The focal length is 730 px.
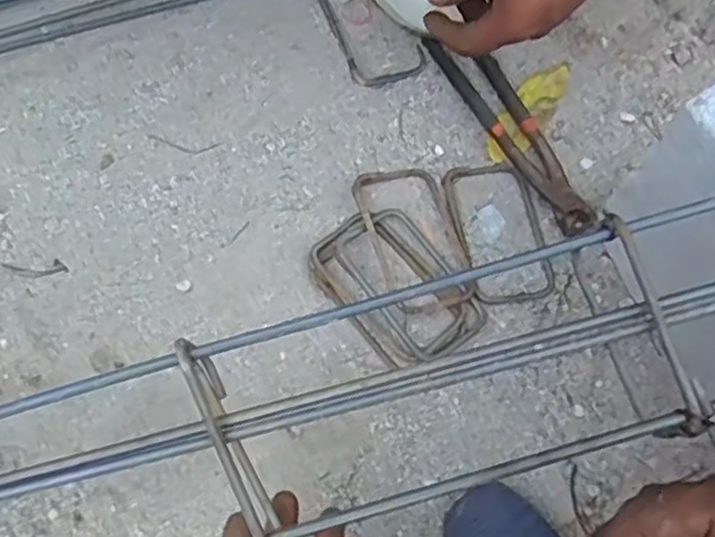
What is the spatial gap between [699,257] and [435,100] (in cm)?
25.5

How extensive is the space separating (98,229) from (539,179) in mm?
356

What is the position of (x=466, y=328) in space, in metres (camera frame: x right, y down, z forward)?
(0.084, 0.046, 0.558)

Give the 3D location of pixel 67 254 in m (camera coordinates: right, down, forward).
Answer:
(-0.227, -0.011, 0.568)

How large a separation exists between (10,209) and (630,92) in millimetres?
534

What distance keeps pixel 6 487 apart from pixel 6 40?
428mm

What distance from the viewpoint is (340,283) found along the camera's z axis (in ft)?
1.813

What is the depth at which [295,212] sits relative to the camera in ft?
1.894

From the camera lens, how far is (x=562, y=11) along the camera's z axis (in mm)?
472

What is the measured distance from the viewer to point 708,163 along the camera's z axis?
0.424 meters

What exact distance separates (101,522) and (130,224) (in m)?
0.223

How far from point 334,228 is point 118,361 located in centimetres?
19.1

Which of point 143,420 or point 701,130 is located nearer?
point 701,130

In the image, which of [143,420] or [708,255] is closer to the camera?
[708,255]

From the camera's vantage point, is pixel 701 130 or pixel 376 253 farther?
pixel 376 253

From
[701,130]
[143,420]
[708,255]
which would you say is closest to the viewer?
[701,130]

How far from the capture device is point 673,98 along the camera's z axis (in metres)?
0.646

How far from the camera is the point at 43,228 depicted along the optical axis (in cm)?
57.3

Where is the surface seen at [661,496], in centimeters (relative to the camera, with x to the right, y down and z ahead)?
(11.8, 8.8, 28.3)

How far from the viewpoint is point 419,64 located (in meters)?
0.630

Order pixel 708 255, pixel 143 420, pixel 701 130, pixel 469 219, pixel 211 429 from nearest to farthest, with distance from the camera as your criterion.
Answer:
1. pixel 211 429
2. pixel 701 130
3. pixel 708 255
4. pixel 143 420
5. pixel 469 219

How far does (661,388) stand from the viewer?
557 mm

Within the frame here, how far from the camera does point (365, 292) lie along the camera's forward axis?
1.814 ft
